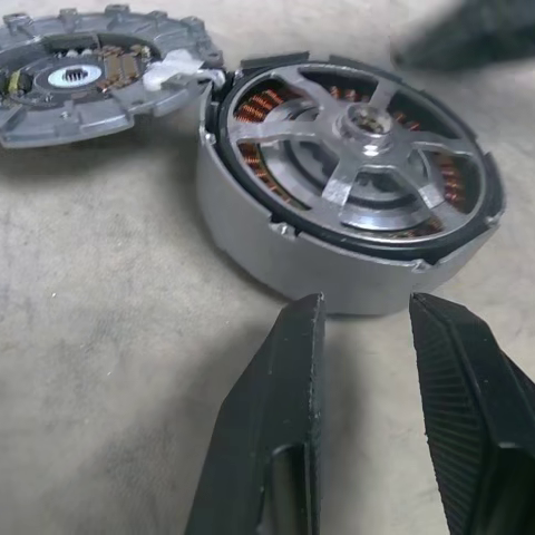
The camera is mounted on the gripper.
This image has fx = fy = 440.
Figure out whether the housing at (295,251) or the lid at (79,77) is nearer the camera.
the housing
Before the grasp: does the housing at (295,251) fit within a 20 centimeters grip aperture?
yes
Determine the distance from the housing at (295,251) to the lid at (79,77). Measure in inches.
3.4 inches
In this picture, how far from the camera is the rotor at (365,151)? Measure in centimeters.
11.7 centimeters
